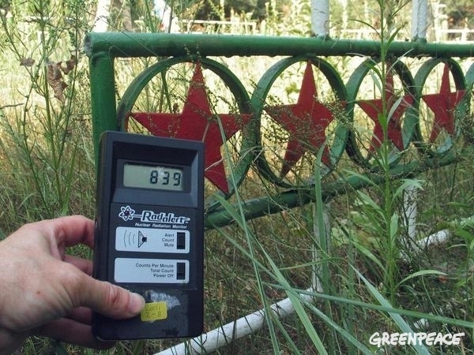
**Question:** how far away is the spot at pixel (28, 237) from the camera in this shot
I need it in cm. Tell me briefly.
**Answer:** 65.2 cm.

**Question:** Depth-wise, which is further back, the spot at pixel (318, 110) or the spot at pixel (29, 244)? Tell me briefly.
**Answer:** It's the spot at pixel (318, 110).

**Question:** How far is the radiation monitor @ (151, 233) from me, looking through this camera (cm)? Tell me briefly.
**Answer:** It's 67.0 cm away.

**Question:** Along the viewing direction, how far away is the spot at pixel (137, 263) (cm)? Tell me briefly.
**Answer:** Its depth is about 66.1 cm.

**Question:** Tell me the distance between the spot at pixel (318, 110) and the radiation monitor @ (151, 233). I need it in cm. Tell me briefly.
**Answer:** Roughly 32.2 cm.

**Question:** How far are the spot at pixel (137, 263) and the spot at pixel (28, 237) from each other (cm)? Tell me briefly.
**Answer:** 7.5 cm

